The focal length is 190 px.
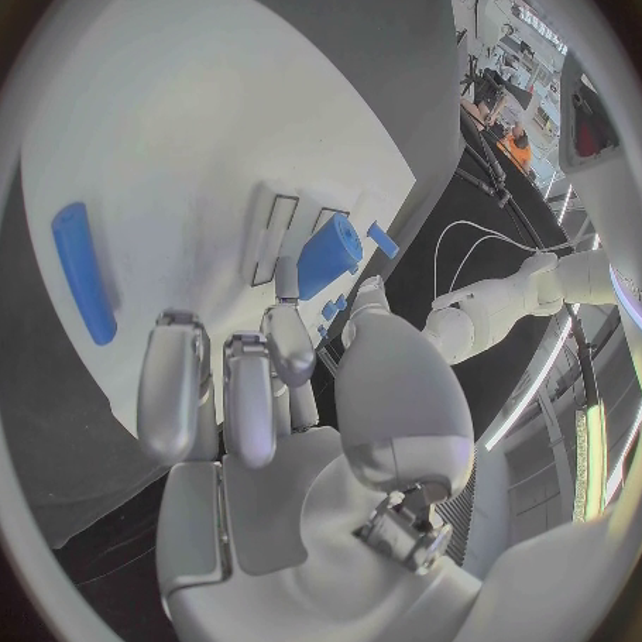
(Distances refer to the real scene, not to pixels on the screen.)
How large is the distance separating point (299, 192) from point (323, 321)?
240mm

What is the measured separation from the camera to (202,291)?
0.345 feet

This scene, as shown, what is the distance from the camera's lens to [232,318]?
0.145 metres

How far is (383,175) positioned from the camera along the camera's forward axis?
0.571 feet

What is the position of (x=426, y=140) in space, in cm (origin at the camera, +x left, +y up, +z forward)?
(-14.7, 20.1, 19.2)

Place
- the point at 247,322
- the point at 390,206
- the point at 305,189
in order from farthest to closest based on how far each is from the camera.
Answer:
the point at 390,206
the point at 247,322
the point at 305,189

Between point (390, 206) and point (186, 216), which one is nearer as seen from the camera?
point (186, 216)

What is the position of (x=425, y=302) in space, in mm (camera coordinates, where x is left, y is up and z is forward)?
(-406, 56, 670)

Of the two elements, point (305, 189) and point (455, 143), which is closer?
point (305, 189)

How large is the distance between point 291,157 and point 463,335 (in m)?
0.330

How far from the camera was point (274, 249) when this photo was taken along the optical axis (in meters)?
0.117

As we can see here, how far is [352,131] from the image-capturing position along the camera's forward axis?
0.354 ft

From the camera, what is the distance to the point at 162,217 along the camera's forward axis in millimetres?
61

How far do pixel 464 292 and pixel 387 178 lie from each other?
247 mm

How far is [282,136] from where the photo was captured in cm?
7.9

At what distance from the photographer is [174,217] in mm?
66
